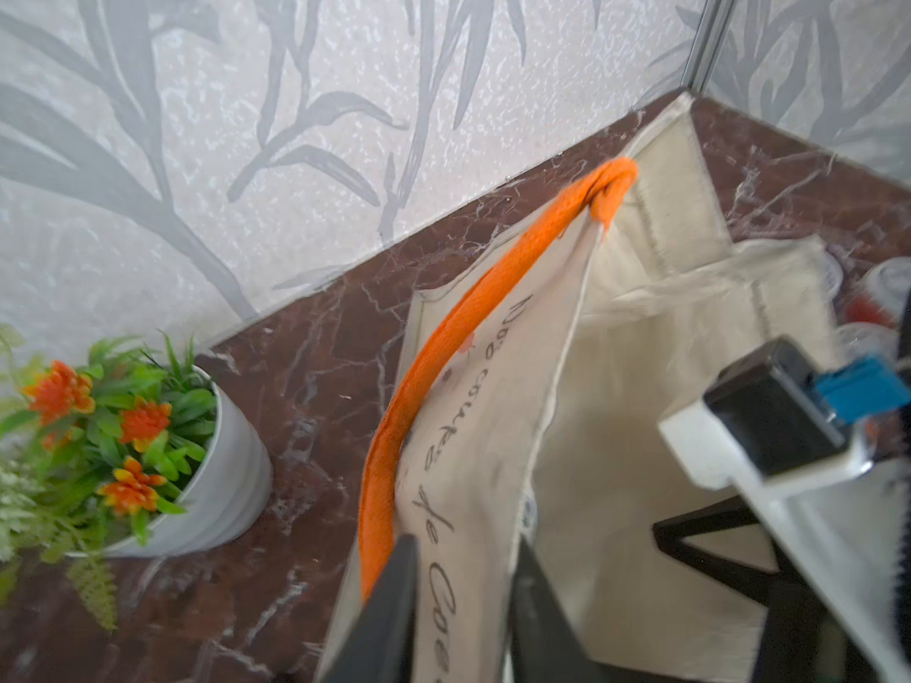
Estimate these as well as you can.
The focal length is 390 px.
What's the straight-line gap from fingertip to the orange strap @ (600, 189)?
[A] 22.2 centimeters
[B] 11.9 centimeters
B
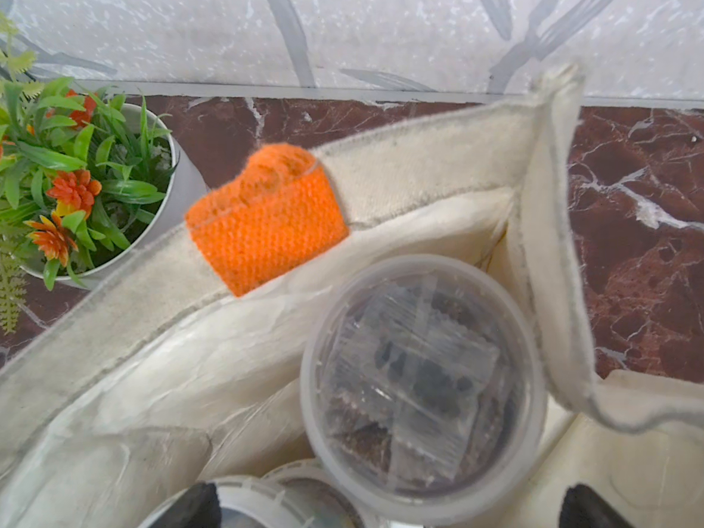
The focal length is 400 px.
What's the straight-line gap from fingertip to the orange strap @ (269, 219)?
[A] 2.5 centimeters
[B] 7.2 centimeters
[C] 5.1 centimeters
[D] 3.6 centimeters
B
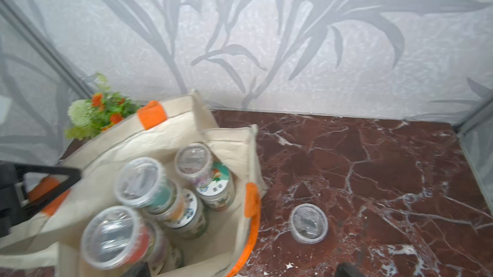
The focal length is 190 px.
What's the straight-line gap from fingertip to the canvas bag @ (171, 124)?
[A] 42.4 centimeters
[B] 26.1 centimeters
B
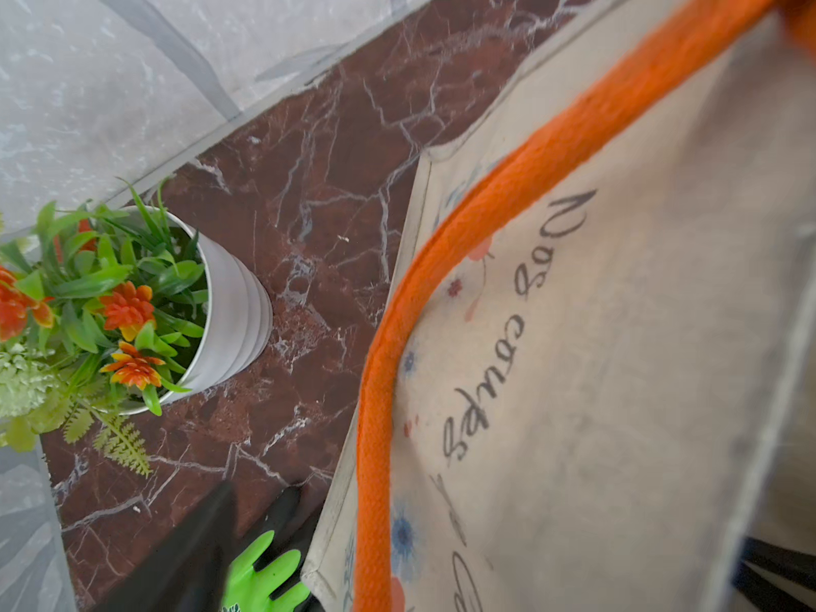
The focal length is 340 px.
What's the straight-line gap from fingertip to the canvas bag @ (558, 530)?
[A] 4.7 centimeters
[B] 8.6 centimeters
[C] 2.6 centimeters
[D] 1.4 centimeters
A
